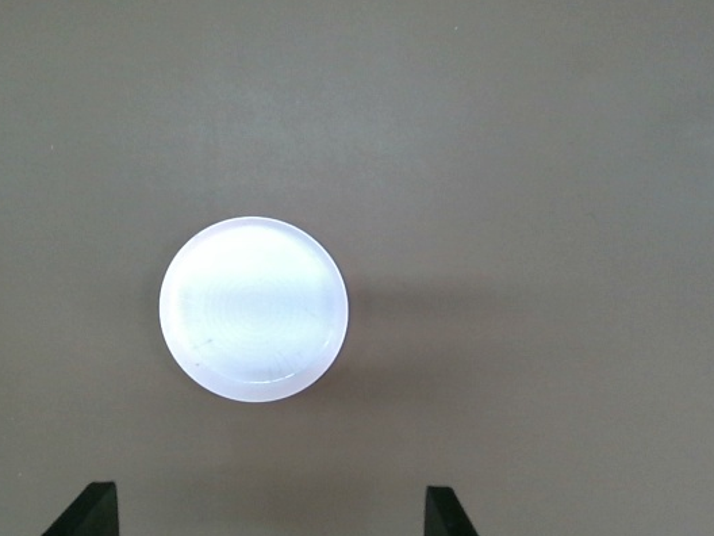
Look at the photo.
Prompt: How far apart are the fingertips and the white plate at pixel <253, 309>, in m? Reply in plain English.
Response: The white plate at pixel <253, 309> is located 0.369 m from the end effector's fingertips.

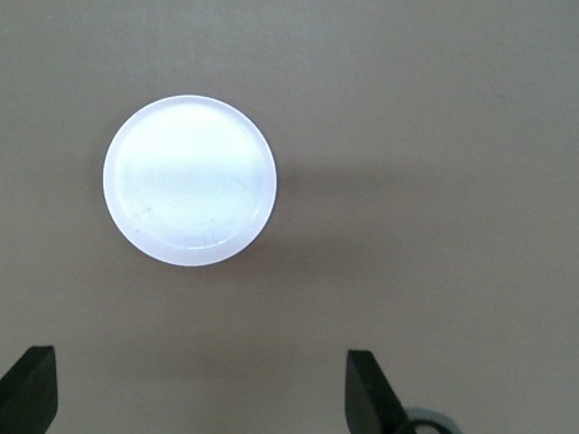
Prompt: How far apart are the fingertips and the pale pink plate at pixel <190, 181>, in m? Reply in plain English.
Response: The pale pink plate at pixel <190, 181> is located 0.382 m from the end effector's fingertips.

